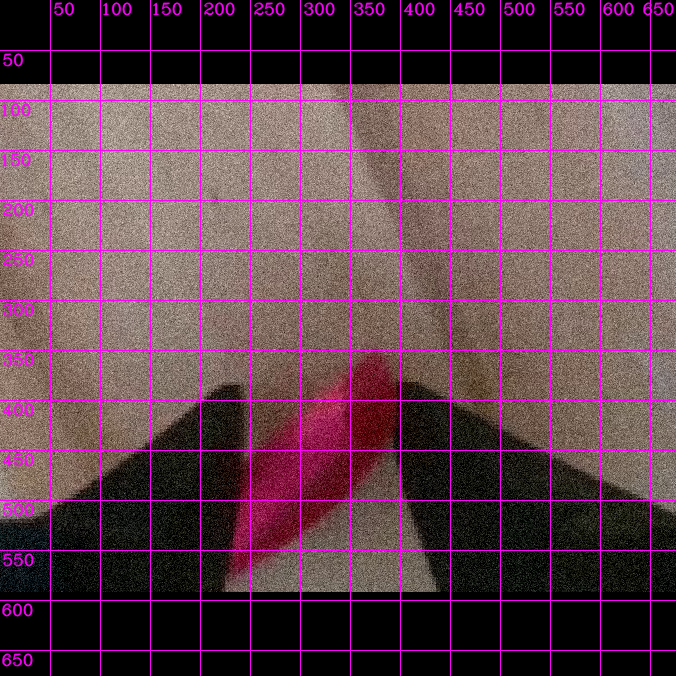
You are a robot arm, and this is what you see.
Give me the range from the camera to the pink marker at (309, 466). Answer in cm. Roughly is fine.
10 cm
